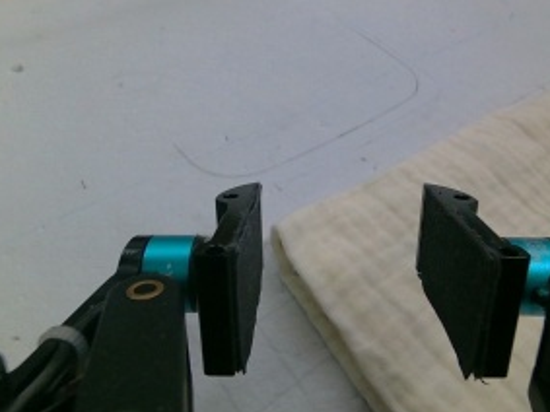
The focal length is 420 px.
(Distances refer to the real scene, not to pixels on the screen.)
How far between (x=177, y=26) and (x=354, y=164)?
15.6cm

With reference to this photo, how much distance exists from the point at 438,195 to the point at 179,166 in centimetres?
12.5

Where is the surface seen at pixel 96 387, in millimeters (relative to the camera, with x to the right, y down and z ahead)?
(-22, 22, 53)

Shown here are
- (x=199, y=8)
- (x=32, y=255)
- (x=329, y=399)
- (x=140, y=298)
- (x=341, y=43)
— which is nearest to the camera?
(x=140, y=298)

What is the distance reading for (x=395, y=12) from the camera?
0.29m

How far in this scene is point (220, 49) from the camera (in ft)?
0.83

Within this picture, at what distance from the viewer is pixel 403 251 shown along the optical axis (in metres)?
0.16

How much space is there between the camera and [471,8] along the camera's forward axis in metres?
0.30

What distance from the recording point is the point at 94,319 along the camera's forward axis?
0.236 feet

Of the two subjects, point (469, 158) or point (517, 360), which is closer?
point (517, 360)

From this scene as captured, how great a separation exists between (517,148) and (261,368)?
0.17 metres

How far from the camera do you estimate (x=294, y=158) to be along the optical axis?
0.20 m

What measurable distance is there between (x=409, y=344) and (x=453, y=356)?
0.050 feet

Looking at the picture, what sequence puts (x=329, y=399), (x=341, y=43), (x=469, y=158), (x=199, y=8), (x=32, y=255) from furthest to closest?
(x=199, y=8) → (x=341, y=43) → (x=469, y=158) → (x=32, y=255) → (x=329, y=399)

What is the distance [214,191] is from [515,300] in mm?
133

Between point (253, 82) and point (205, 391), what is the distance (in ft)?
0.53

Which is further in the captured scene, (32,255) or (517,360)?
(32,255)

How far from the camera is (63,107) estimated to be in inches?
8.44

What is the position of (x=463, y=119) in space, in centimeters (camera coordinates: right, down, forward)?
(10.1, -4.6, 21.9)

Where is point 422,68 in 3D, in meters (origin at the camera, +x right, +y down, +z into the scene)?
(0.090, -0.083, 0.248)

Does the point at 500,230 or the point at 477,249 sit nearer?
the point at 477,249

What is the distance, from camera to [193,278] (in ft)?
0.26

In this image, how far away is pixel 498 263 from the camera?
6.8 centimetres
